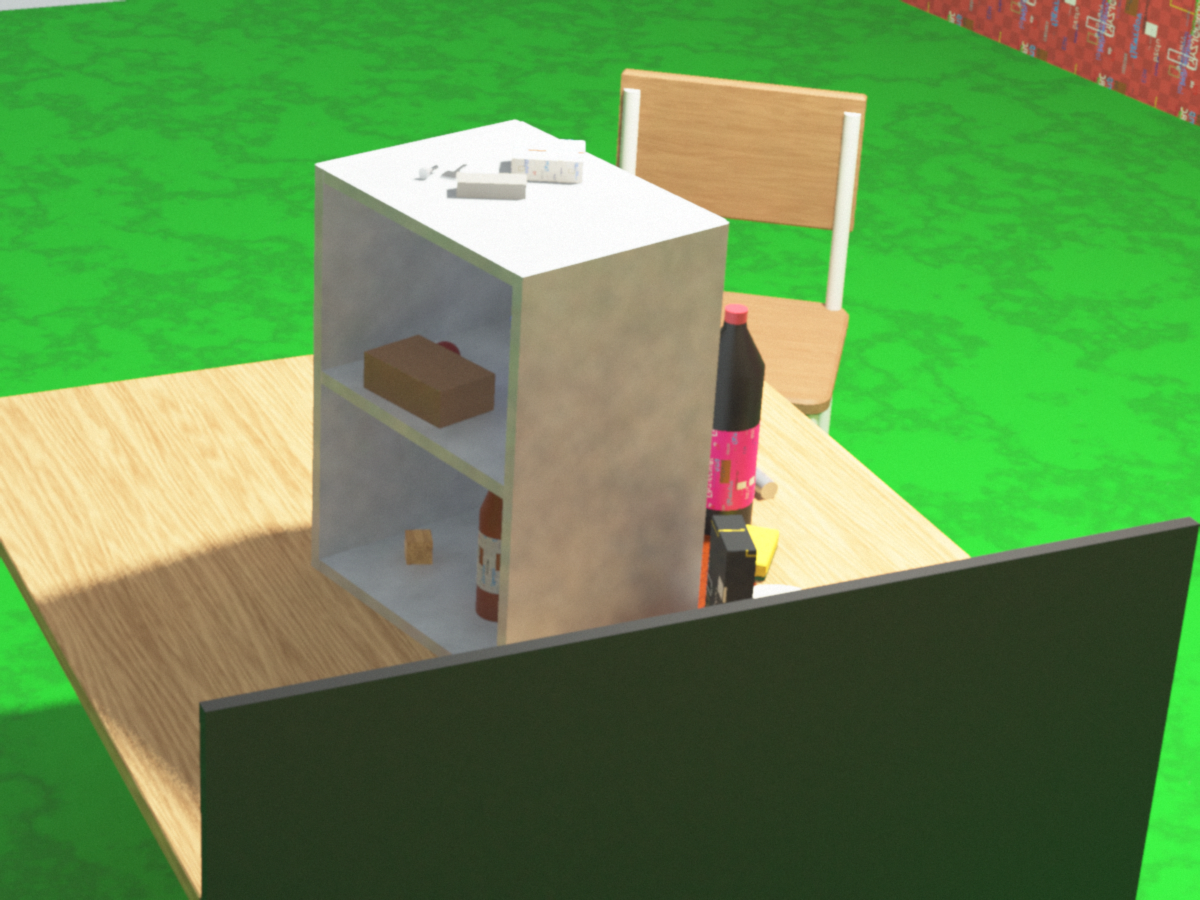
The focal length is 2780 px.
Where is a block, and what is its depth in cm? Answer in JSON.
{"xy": [418, 547], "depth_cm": 351.5}
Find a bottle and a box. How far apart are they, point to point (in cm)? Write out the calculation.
Bottle: at (735, 420), depth ≈ 359.9 cm
Box: at (429, 381), depth ≈ 328.2 cm
Gap in the image plane ≈ 38.0 cm
Depth gap = 359.9 - 328.2 = 31.7 cm
Distance = √(gap in the image plane² + depth gap²) = √(38.0² + 31.7²) = 49.5 cm
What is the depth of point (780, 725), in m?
3.064
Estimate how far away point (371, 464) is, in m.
3.520
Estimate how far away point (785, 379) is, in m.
4.596
